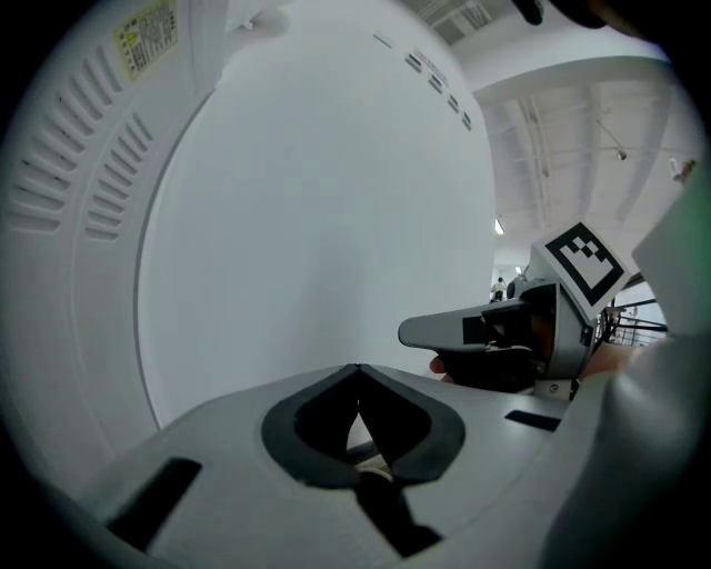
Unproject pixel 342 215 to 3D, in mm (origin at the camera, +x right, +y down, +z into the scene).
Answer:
(-23, -121, 282)

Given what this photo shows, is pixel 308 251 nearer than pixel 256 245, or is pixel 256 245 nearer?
pixel 256 245

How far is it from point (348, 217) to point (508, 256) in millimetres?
6762

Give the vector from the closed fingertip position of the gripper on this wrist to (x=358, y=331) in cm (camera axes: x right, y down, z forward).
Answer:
(-0.3, 4.3, 22.0)

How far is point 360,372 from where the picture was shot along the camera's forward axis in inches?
3.75

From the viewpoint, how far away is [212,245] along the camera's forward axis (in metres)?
0.18

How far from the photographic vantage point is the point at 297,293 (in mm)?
257

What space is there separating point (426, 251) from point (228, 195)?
43.3cm

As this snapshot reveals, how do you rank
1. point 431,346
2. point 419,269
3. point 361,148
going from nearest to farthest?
point 431,346 → point 361,148 → point 419,269

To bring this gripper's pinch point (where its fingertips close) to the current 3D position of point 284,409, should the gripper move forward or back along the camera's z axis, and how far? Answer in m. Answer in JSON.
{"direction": "back", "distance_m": 0.054}

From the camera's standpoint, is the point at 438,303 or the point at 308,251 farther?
the point at 438,303

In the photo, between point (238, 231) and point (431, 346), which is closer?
point (431, 346)

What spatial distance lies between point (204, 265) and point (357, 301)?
0.838 feet

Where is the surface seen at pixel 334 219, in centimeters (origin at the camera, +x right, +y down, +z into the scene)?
(-3.6, -11.0, 27.6)

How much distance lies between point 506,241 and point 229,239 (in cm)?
653.5

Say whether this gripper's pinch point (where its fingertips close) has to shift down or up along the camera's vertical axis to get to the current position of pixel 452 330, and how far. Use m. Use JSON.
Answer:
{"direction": "up", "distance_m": 0.020}

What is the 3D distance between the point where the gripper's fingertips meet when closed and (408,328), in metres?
0.05

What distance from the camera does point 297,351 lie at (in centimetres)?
26.6

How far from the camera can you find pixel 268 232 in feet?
0.73

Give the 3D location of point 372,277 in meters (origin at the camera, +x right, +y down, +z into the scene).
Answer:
(0.034, -0.013, 0.333)

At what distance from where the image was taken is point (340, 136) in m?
0.26

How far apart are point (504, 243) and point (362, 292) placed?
6.37 m

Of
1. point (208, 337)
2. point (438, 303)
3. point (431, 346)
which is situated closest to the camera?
point (431, 346)

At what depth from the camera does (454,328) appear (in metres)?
0.11

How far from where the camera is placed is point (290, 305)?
0.25 m

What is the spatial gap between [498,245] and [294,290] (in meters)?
6.48

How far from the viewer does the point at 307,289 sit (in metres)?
0.27
